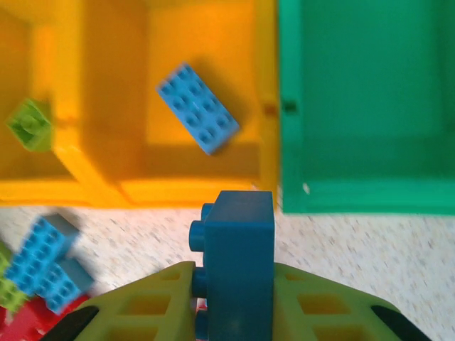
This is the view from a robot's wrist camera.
object length the blue lego at (185, 94) - 65 mm
the blue lego at (185, 94) width - 30 mm
est. distance the small square lime green brick at (29, 122) to the blue brick at (52, 236) - 98 mm
the blue brick at (52, 236) z-depth - 230 mm
